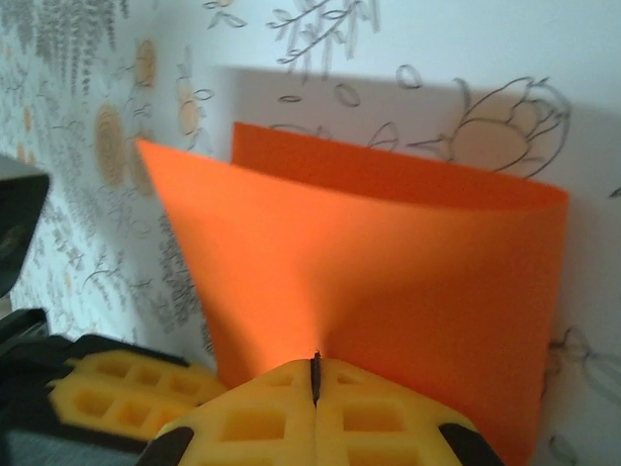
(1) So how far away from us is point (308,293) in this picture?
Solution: 3.6 in.
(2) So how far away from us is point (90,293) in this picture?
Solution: 9.8 in.
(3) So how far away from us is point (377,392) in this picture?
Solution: 2.9 in.
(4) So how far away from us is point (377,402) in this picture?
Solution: 2.8 in.
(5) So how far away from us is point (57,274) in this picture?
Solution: 12.0 in.
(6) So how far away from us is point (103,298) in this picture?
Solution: 9.1 in.
